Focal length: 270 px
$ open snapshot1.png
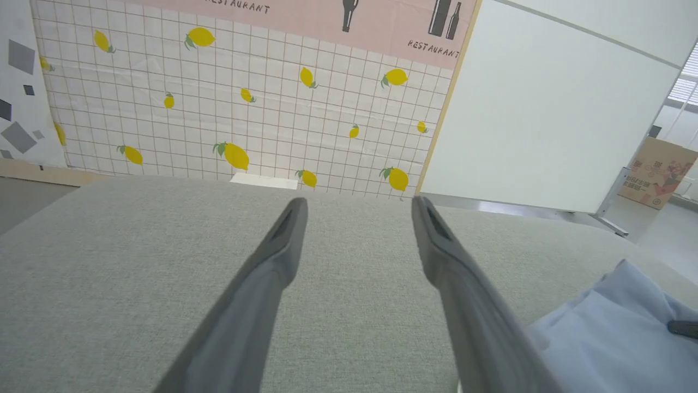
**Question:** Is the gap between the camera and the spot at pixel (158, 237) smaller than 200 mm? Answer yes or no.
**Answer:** no

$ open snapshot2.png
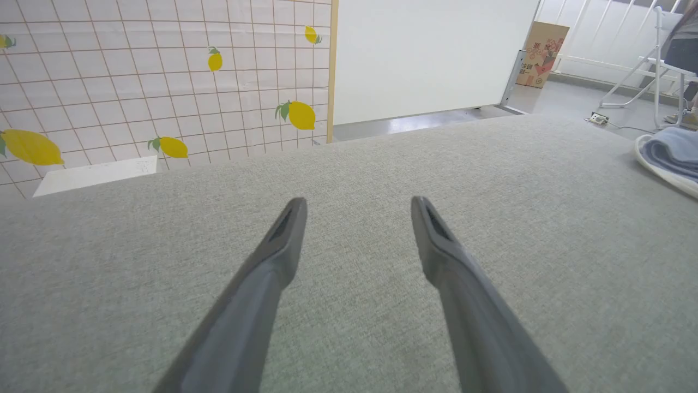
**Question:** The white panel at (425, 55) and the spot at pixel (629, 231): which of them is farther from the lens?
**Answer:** I'd go with the white panel at (425, 55).

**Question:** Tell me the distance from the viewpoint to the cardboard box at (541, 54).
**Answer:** Around 2207 mm.

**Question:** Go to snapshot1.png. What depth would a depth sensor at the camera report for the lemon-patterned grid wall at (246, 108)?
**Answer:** That's 862 mm.

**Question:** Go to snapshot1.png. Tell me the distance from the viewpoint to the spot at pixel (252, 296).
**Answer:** 68 mm.

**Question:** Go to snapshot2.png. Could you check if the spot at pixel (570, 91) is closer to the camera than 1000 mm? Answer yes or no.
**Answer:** no

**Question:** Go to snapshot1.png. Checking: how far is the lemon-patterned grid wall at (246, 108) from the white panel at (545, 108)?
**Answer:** Just about 1231 mm.

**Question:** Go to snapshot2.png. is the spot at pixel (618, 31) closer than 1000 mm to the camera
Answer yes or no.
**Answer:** no

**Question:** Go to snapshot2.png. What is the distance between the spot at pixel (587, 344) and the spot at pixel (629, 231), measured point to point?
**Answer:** Somewhere around 132 mm.

